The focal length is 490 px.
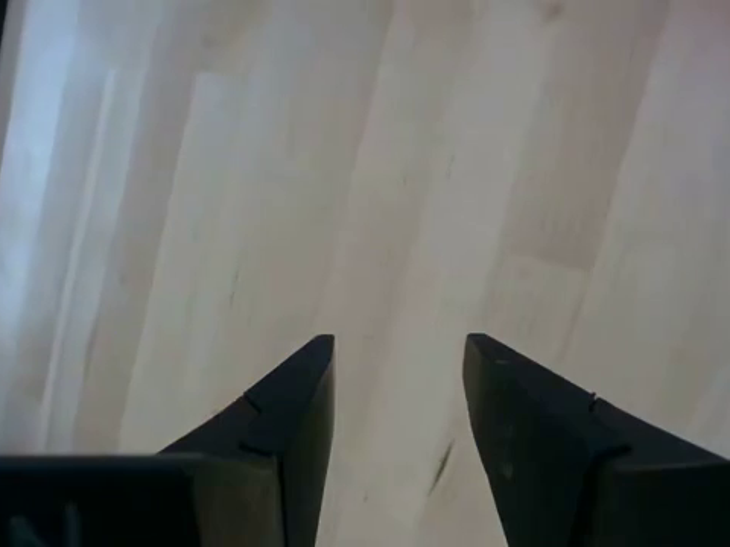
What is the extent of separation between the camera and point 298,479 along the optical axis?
0.232 ft

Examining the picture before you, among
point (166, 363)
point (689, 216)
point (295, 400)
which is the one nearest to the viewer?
point (295, 400)

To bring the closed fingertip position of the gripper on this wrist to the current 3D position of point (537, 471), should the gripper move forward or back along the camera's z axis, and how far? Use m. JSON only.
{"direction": "back", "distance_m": 0.039}

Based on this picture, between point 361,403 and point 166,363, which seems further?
point 166,363

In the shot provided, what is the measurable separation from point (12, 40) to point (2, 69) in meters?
0.03

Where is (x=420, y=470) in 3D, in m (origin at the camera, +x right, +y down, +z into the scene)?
(0.031, 0.111, 0.277)

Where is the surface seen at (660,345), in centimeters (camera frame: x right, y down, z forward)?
(14.0, 3.4, 23.5)

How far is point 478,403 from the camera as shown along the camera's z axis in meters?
0.09

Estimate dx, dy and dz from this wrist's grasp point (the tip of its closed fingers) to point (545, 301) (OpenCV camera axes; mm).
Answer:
(86, -6, 146)

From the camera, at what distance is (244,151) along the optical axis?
0.33 meters

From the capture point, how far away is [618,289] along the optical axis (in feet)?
0.80

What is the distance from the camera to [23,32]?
1.378ft

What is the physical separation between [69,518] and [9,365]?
1.602ft

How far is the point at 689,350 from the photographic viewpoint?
0.758 ft

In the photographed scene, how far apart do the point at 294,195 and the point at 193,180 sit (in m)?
0.08

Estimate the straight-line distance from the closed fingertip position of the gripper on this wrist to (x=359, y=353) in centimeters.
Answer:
18.6

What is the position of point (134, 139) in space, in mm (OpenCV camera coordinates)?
(-175, -102, 368)

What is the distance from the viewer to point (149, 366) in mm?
357

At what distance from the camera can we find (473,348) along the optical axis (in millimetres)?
99

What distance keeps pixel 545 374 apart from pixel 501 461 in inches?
0.66

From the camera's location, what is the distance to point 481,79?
0.27 m

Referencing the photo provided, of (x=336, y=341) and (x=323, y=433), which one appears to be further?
(x=336, y=341)

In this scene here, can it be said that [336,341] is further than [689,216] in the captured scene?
Yes

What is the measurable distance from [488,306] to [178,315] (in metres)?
0.22

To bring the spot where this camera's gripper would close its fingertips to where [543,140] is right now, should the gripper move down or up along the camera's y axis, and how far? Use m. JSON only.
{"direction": "up", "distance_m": 0.089}

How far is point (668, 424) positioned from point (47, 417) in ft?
1.46

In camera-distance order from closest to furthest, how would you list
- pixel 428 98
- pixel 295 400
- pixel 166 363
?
1. pixel 295 400
2. pixel 428 98
3. pixel 166 363
